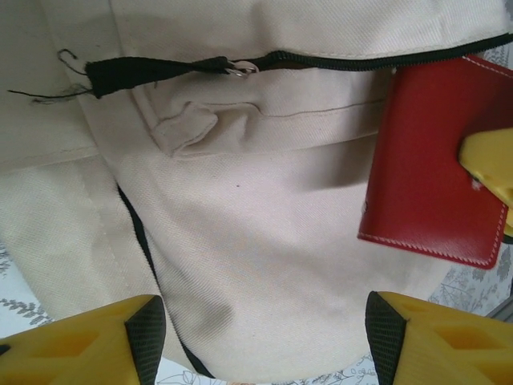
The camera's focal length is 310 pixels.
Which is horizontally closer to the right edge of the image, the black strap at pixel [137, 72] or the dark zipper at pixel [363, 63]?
the dark zipper
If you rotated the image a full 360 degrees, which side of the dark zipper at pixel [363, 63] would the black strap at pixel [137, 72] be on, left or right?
left
